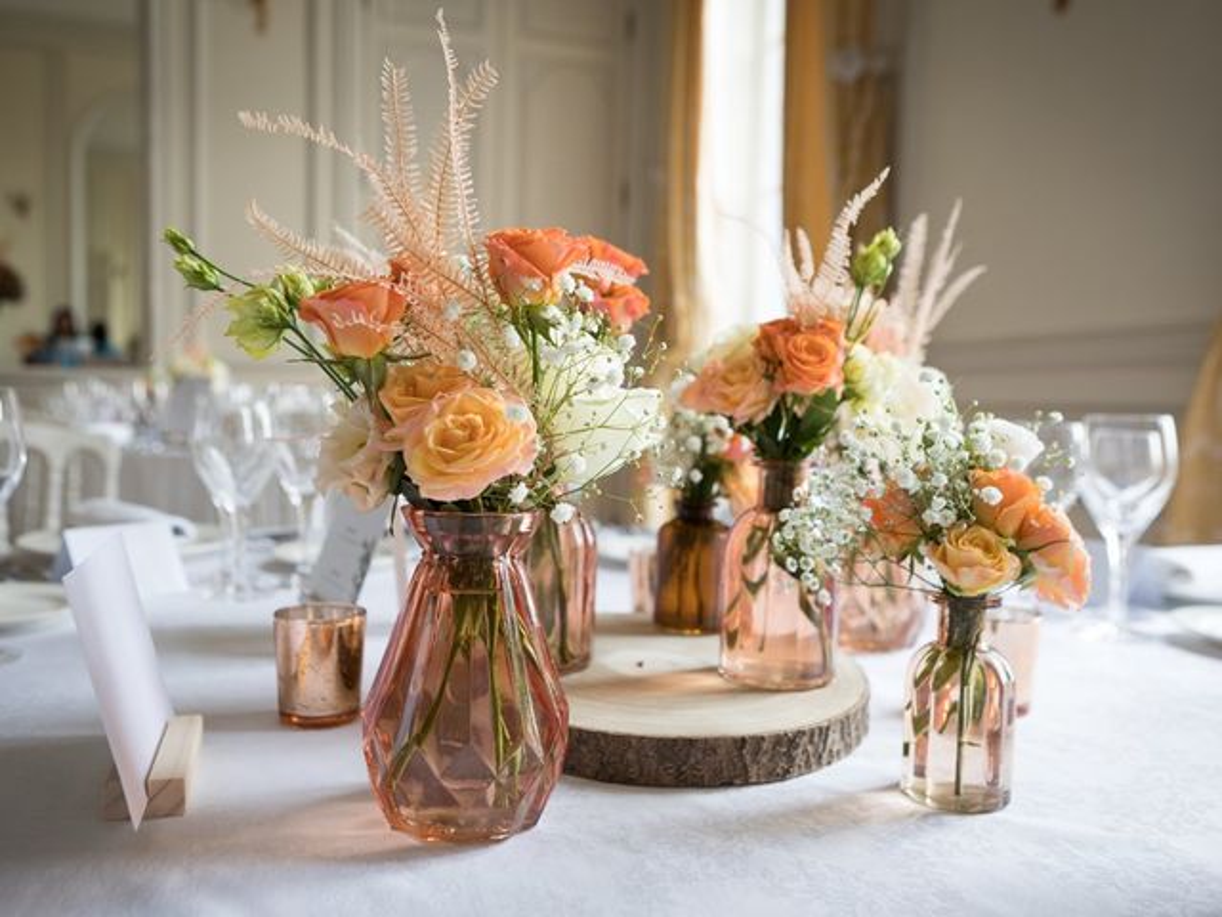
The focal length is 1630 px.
Operator: what is distance of the pink glass vase near (466, 690) to the camera
Reply in plain English.
Robot: The depth is 80.5cm.
Operator: what is distance of the surface at (27, 616) to the camera
Reply in plain English.
Robot: The depth is 120.7cm.
Operator: what is distance of the white place card near (121, 665) to the camera
Reply in plain English.
Robot: The depth is 84.1cm.
Operator: what is distance of the wine glass near (1125, 491) to the camera
Reply in plain English.
Robot: The depth is 131.6cm.
